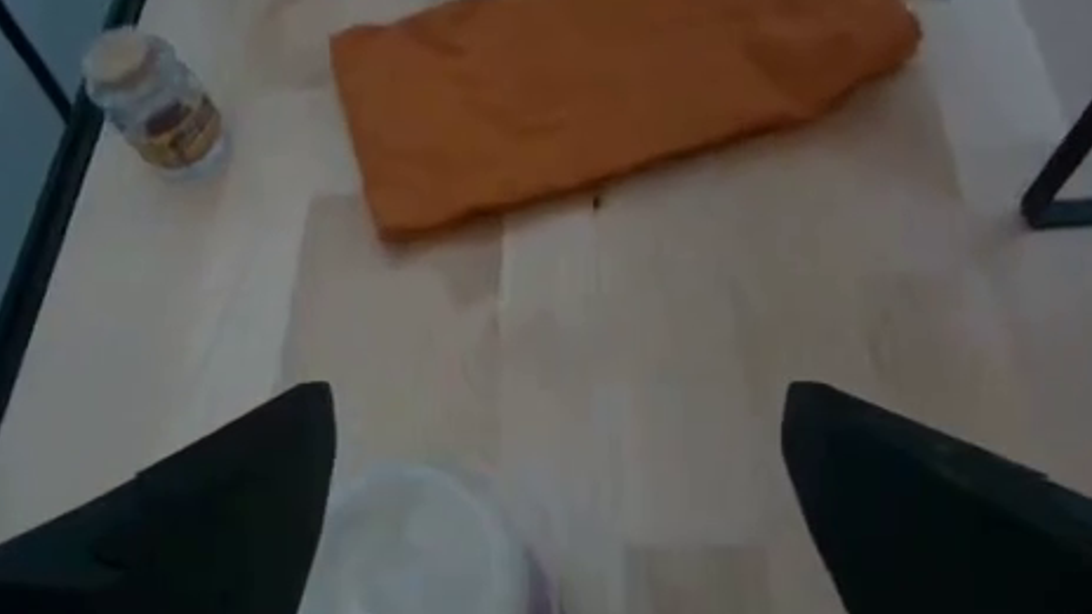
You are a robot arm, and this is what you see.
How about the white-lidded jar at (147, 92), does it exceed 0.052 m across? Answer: nope
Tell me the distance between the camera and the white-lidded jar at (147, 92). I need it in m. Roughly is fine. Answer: about 0.32 m
